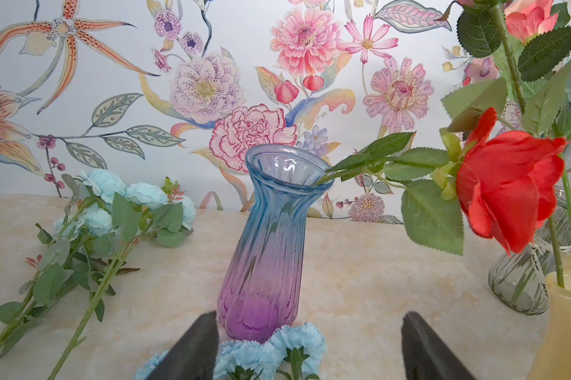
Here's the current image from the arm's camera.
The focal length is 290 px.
Operator: On the wrist camera, does the arm need to shift up or down to be pointed dead at the blue flower at column 304, row 337? Tell me briefly.
Robot: Go down.
Operator: On the wrist camera, does the arm need to shift up or down to be pointed dead at the thin green stem at column 498, row 14? Tell me briefly.
Robot: Go up.
Operator: Checking alignment with the thin green stem at column 498, row 14: does the arm go left or right? Tell me briefly.
Robot: Should be right.
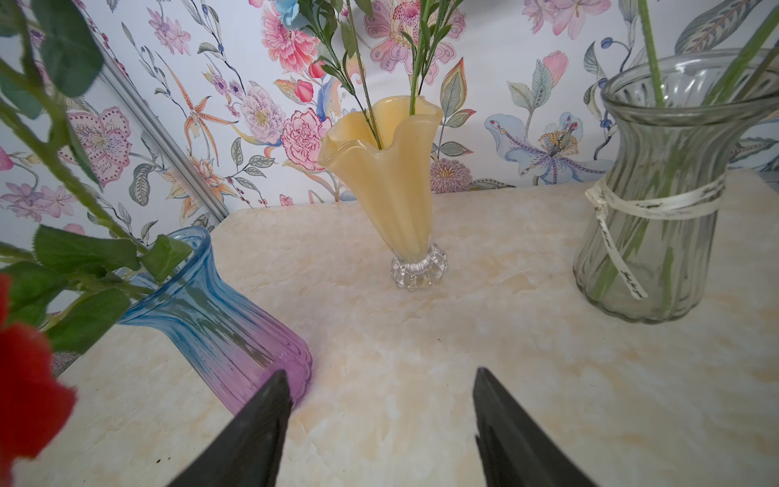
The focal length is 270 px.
Operator: On the wrist camera, does the arm need to shift up or down to be pointed dead at the vase at column 677, row 141? Tell me briefly.
Robot: Go up.
Operator: Checking alignment with the vase at column 677, row 141: does the arm go left or right? Tell me briefly.
Robot: Should be right.
